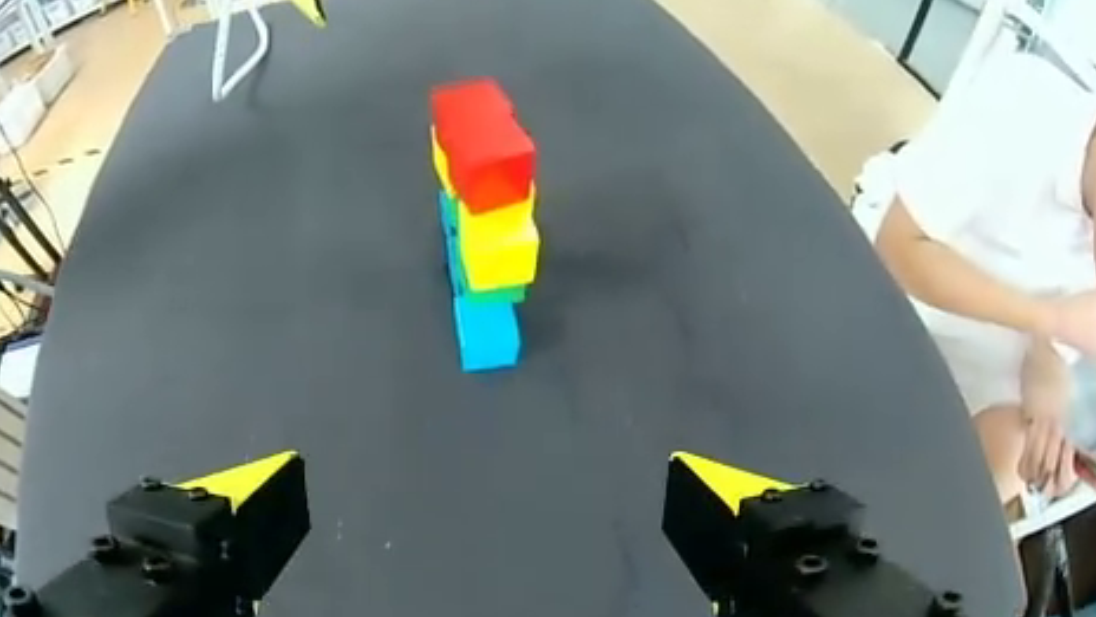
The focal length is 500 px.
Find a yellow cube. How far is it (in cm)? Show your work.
Pixel: (497, 261)
Edge pixels: (465, 265), (536, 249)
Size in pixels = sqrt((536 - 465)^2 + (265 - 249)^2) = 73 px
Physical size ≈ 3.2 cm
Depth = focal length * physical size / size in pixels = 500 * 3.2 / 73 = 21.9 cm
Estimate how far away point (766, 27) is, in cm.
230.8
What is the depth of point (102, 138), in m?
1.636
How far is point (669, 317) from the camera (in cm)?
29.4
